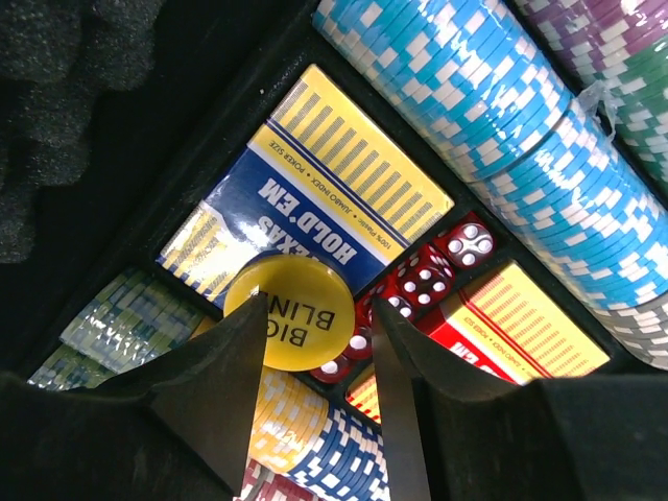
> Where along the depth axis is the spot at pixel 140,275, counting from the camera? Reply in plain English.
Seen from the camera, the spot at pixel 140,275 lies at a depth of 151 millimetres.
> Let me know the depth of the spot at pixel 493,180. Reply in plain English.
From where the picture was taken, the spot at pixel 493,180 is about 122 millimetres away.
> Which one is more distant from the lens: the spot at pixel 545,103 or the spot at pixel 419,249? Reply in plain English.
Given the spot at pixel 545,103 and the spot at pixel 419,249, the farther one from the lens is the spot at pixel 419,249.
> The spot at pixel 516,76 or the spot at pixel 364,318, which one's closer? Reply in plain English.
Between the spot at pixel 516,76 and the spot at pixel 364,318, the nearer to the camera turns out to be the spot at pixel 516,76.
